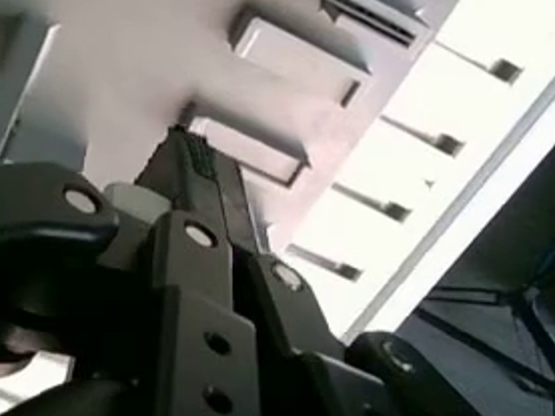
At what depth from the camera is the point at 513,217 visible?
1.408 meters

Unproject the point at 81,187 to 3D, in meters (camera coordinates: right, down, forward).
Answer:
(-0.030, -0.003, 0.119)

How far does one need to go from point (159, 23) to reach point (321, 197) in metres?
0.116

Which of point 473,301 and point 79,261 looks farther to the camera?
point 473,301

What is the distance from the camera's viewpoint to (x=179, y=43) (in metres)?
0.330

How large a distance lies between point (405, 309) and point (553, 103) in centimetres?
12.3

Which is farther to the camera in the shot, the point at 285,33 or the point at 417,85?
the point at 417,85

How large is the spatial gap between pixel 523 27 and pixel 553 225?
1.135 metres

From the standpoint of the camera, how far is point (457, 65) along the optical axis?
36.1 cm

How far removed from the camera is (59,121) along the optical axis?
0.340 metres

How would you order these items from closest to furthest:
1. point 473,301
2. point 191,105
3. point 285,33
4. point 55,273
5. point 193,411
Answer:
point 193,411 → point 55,273 → point 285,33 → point 191,105 → point 473,301

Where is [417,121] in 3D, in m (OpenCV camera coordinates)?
(0.061, -0.039, 0.373)

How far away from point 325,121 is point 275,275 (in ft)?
0.762

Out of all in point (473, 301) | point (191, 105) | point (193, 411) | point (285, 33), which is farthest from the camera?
point (473, 301)

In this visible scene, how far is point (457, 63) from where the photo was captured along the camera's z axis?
0.360m

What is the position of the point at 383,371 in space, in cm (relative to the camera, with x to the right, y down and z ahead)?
(1.5, 2.4, 12.1)

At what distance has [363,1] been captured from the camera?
30.8 centimetres

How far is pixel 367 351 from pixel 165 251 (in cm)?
3.5

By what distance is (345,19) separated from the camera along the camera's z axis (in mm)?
311

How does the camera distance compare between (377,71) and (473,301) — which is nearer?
(377,71)

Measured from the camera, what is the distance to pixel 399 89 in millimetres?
362

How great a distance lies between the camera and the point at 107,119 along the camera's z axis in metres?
0.343

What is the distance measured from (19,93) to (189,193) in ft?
0.450
